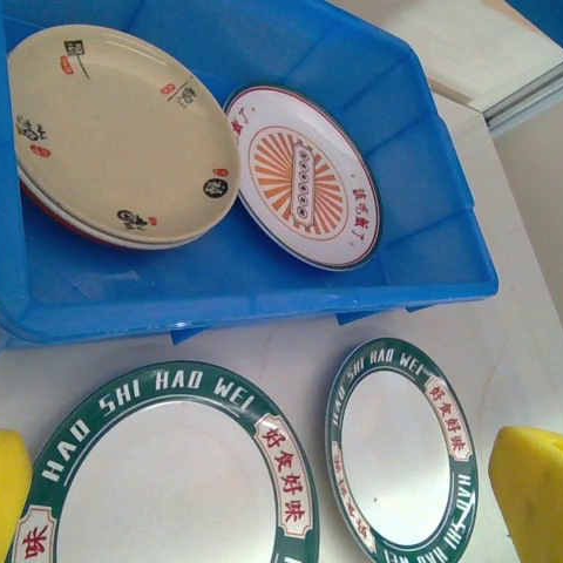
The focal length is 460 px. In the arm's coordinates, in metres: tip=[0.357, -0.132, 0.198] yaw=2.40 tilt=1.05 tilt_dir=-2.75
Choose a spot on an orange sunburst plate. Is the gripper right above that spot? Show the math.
Orange sunburst plate: pixel (304, 175)
Spot straight below the gripper: (51, 482)
Offset right in the image ≈ 0.168 m
Offset up in the image ≈ 0.252 m
Image right, in the arm's axes = (cos(yaw), sin(yaw)) = (cos(2.40), sin(2.40)) = (-0.737, 0.675)
Image up, in the arm's axes = (-sin(yaw), cos(yaw)) = (-0.675, -0.737)
Move = offset right × image right + offset up × image up = 0.168 × (-0.737, 0.675) + 0.252 × (-0.675, -0.737) = (-0.294, -0.072) m
New position = tip + move = (0.357, -0.132) + (-0.294, -0.072) = (0.063, -0.204) m
Length of the move = √((-0.294)² + (-0.072)²) = 0.303 m
Lined up (within 0.02 m)? 0.303 ≥ 0.02, so no
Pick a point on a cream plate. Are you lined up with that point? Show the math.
Cream plate: pixel (114, 129)
Spot straight below the gripper: (51, 482)
Offset right in the image ≈ -0.001 m
Offset up in the image ≈ 0.205 m
Image right, in the arm's axes = (cos(yaw), sin(yaw)) = (cos(2.40), sin(2.40)) = (-0.737, 0.675)
Image up, in the arm's axes = (-sin(yaw), cos(yaw)) = (-0.675, -0.737)
Move = offset right × image right + offset up × image up = -0.001 × (-0.737, 0.675) + 0.205 × (-0.675, -0.737) = (-0.138, -0.152) m
New position = tip + move = (0.357, -0.132) + (-0.138, -0.152) = (0.219, -0.284) m
Length of the move = √((-0.138)² + (-0.152)²) = 0.205 m
Lined up (within 0.02 m)? 0.205 ≥ 0.02, so no
